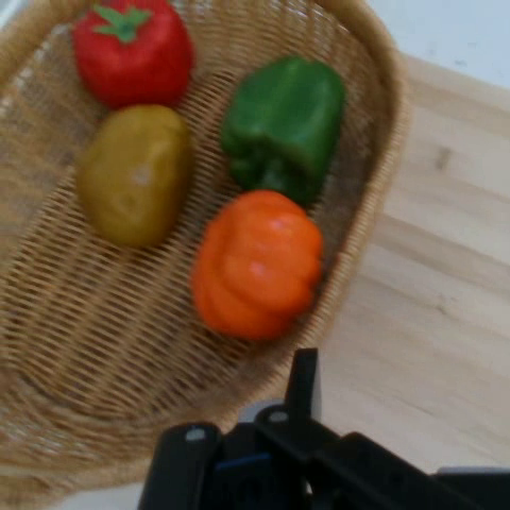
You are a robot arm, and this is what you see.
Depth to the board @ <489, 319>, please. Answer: 0.395 meters
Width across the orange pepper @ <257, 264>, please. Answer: 0.069 meters
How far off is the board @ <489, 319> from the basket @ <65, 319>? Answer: 0.257 meters
